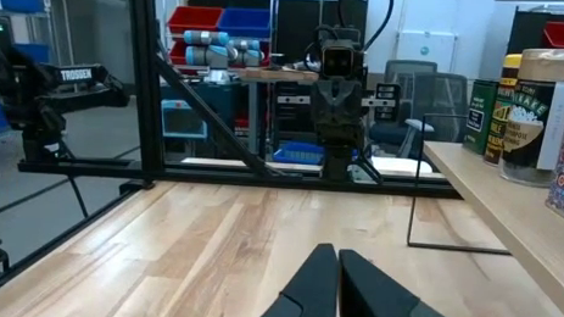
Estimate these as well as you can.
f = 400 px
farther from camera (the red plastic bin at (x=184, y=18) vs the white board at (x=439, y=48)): The white board
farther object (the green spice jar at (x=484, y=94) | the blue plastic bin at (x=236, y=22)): The blue plastic bin
